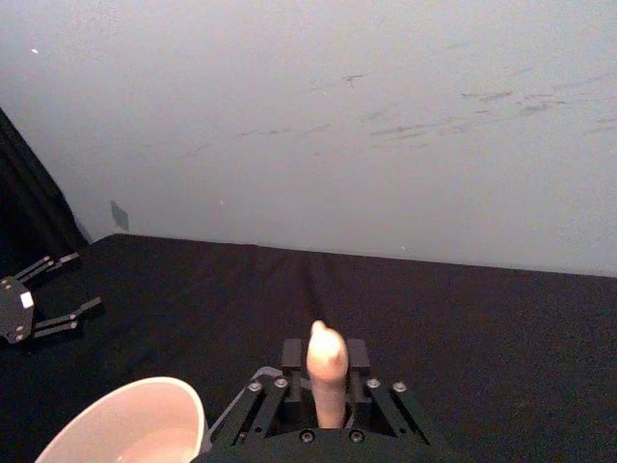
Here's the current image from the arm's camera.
Check which of point (301, 400) and point (361, 177) is farther from the camera.
=> point (361, 177)
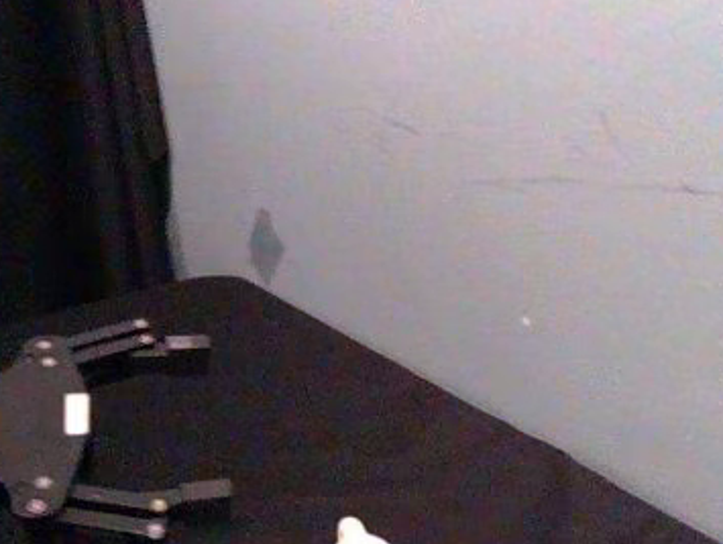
Check which of point (552, 359) and point (125, 49) is farther from the camera.
=> point (125, 49)
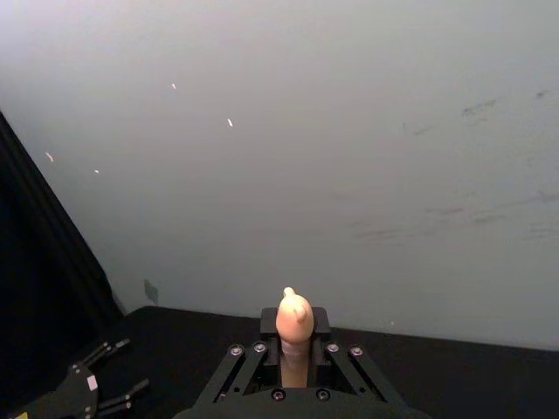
Check which of point (380, 360) and point (546, 257) is farther from the camera.
=> point (380, 360)
